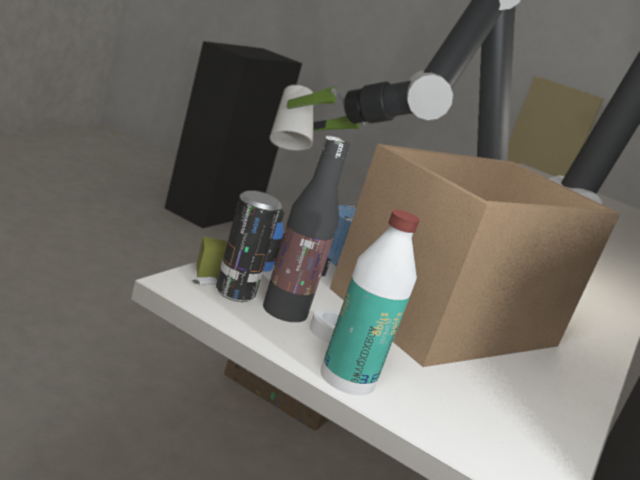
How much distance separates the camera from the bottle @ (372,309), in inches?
29.0 inches.
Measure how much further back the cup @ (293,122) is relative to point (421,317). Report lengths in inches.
15.9 inches.
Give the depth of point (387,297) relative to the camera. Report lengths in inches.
28.8 inches.
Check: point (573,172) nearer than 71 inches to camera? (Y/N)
Y.
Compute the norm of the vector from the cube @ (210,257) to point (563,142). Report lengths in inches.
112.8 inches.
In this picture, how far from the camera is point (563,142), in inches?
134.5 inches.
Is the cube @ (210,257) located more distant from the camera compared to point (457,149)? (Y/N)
N.
